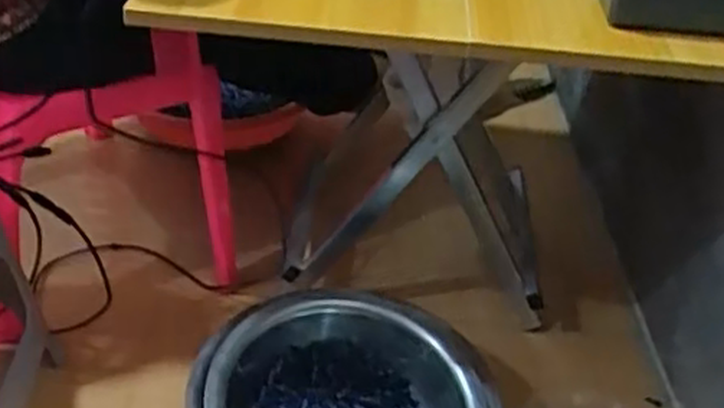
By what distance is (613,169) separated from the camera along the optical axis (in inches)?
62.20

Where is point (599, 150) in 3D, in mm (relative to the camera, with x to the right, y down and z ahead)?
(433, -97, 1575)

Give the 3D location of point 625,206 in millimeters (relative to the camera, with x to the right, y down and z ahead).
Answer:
(487, 6, 1597)

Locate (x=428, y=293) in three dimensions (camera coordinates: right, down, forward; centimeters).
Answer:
(9.3, 12.8, 120.7)

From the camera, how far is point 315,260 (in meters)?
1.112

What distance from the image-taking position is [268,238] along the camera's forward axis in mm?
1505

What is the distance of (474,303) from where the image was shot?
1219 millimetres

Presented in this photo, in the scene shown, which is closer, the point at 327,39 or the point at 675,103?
the point at 327,39

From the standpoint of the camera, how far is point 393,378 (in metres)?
0.996

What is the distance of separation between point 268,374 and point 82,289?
1.213ft

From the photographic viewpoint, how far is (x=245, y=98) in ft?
4.831

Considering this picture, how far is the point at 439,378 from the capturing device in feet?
3.216

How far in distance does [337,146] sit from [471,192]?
34.0 centimetres

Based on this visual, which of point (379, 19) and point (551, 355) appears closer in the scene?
point (379, 19)

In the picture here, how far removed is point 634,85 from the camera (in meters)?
1.384

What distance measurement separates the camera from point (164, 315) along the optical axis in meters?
1.175

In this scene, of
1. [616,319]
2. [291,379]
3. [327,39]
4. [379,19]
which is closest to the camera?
[327,39]

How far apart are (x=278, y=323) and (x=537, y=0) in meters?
0.472

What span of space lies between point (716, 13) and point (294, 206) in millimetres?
845

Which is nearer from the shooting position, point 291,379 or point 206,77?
point 291,379

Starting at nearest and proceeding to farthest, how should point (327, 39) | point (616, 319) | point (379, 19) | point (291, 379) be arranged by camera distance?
point (327, 39)
point (379, 19)
point (291, 379)
point (616, 319)

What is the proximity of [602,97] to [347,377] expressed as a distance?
743mm

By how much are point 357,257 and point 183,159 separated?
36.6 cm
